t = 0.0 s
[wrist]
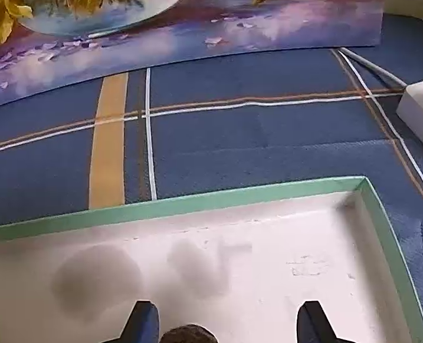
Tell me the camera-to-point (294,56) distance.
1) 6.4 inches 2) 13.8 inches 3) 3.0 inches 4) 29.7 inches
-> 2) 13.8 inches
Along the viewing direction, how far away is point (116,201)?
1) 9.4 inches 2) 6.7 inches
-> 1) 9.4 inches
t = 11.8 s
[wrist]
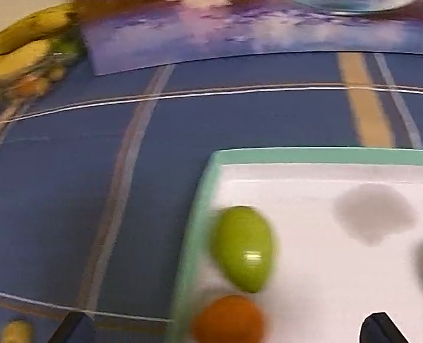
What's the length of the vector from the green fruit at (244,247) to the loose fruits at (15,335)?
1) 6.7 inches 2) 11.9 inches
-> 1) 6.7 inches
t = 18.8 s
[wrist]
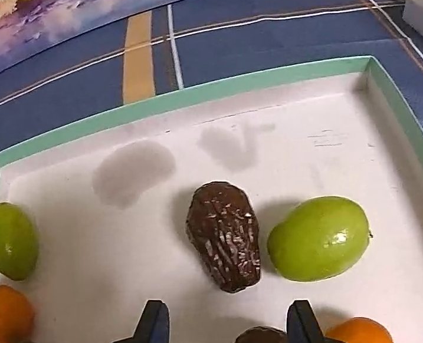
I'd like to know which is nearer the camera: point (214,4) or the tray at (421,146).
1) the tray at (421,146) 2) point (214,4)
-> 1) the tray at (421,146)
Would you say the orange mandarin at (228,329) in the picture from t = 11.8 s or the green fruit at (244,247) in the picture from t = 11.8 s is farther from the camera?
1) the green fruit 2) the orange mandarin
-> 1) the green fruit
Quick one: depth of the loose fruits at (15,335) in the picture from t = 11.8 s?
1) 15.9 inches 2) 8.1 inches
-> 2) 8.1 inches
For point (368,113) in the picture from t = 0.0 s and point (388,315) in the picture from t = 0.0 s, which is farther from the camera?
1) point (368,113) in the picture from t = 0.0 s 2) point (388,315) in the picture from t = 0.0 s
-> 1) point (368,113) in the picture from t = 0.0 s
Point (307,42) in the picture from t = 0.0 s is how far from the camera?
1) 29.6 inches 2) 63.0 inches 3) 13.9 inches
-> 3) 13.9 inches
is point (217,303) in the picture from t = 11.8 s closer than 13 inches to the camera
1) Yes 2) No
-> 1) Yes
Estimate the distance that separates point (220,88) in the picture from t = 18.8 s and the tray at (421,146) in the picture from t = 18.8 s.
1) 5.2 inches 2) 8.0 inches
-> 1) 5.2 inches
